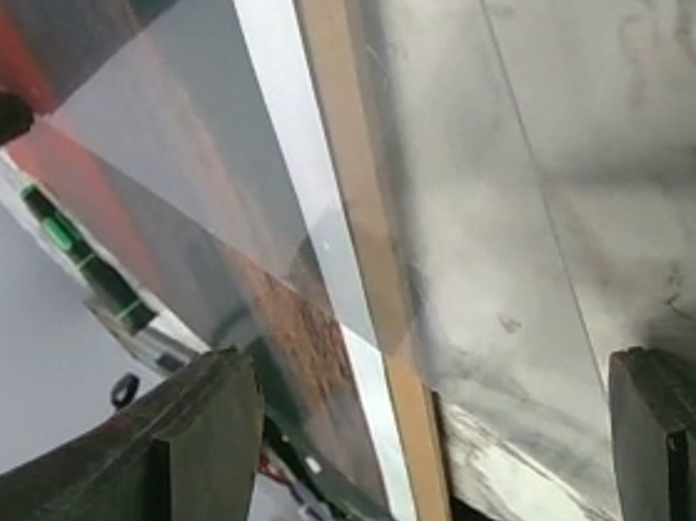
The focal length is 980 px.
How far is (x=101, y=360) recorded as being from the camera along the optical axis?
2.955 feet

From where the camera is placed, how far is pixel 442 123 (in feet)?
0.454

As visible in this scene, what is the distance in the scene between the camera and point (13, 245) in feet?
2.802

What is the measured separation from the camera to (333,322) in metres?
0.263

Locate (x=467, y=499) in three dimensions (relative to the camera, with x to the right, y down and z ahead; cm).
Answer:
(3.8, 7.5, 30.7)

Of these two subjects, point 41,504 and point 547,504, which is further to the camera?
point 547,504

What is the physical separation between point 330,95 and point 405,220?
2.8 cm

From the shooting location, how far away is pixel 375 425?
1.006ft

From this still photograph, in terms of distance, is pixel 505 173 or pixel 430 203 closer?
pixel 505 173

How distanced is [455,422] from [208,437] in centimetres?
14.2

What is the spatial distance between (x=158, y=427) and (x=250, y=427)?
1.25 inches

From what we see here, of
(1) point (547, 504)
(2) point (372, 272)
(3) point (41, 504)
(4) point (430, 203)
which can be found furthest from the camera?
(1) point (547, 504)

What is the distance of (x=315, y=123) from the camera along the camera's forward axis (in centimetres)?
17.3

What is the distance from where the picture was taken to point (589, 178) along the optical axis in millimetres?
120

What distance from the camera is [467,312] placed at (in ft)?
0.607

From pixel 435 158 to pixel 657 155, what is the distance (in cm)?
4.7

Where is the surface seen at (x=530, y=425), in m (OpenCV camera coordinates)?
(0.039, 0.035, 0.207)

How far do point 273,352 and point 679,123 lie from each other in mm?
274

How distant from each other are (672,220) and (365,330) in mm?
136

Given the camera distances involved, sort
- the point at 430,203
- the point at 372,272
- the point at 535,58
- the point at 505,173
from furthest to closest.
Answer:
the point at 372,272 > the point at 430,203 > the point at 505,173 > the point at 535,58

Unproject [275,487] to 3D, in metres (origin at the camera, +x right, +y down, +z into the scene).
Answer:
(-0.054, 0.176, 0.777)

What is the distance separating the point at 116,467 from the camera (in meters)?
0.098
